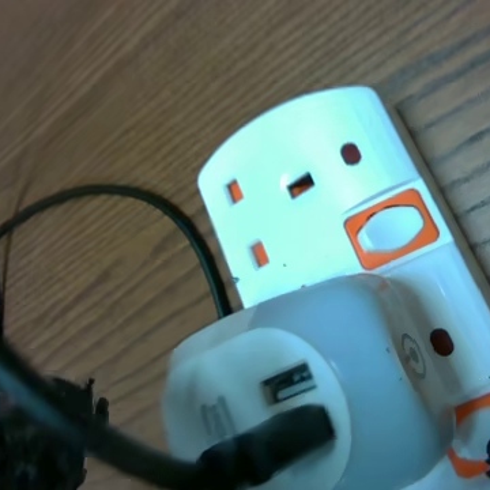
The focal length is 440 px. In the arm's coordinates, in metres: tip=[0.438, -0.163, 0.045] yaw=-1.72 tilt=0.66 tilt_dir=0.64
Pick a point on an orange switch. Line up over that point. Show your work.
Orange switch: pixel (475, 422)
Going straight down, the gripper lands at: (300, 405)
Gap right in the picture: about 0.032 m
Gap up in the picture: about -0.007 m
Picture right, in the arm's axes = (cos(yaw), sin(yaw)) = (cos(-1.72), sin(-1.72)) = (-0.149, -0.989)
Picture up, in the arm's axes = (-sin(yaw), cos(yaw)) = (0.989, -0.149)
Move = gap right * picture right + gap up * picture up = 0.032 * (-0.149, -0.989) + (-0.007) * (0.989, -0.149) = (-0.012, -0.031) m
Target = tip + move = (0.438, -0.163) + (-0.012, -0.031) = (0.426, -0.194) m
Length of the move = sqrt((-0.012)^2 + (-0.031)^2) = 0.033 m
Lined up before the move (within 0.02 m)? 0.033 >= 0.02, so no
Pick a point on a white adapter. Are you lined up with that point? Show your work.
White adapter: pixel (279, 360)
Going straight down, the gripper lands at: (300, 405)
Gap right in the picture: about -0.002 m
Gap up in the picture: about 0.011 m
Picture right, in the arm's axes = (cos(yaw), sin(yaw)) = (cos(-1.72), sin(-1.72)) = (-0.149, -0.989)
Picture up, in the arm's axes = (-sin(yaw), cos(yaw)) = (0.989, -0.149)
Move = gap right * picture right + gap up * picture up = -0.002 * (-0.149, -0.989) + 0.011 * (0.989, -0.149) = (0.011, 0.000) m
Target = tip + move = (0.438, -0.163) + (0.011, 0.000) = (0.449, -0.163) m
Length of the move = sqrt(0.011^2 + 0.000^2) = 0.011 m
Lined up (within 0.02 m)? 0.011 < 0.02, so yes
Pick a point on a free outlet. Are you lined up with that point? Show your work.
Free outlet: pixel (279, 204)
Going straight down, the gripper lands at: (300, 405)
Gap right in the picture: about -0.022 m
Gap up in the picture: about 0.046 m
Picture right, in the arm's axes = (cos(yaw), sin(yaw)) = (cos(-1.72), sin(-1.72)) = (-0.149, -0.989)
Picture up, in the arm's axes = (-sin(yaw), cos(yaw)) = (0.989, -0.149)
Move = gap right * picture right + gap up * picture up = -0.022 * (-0.149, -0.989) + 0.046 * (0.989, -0.149) = (0.049, 0.015) m
Target = tip + move = (0.438, -0.163) + (0.049, 0.015) = (0.487, -0.148) m
Length of the move = sqrt(0.049^2 + 0.015^2) = 0.051 m
Lined up (within 0.02 m)? 0.051 >= 0.02, so no
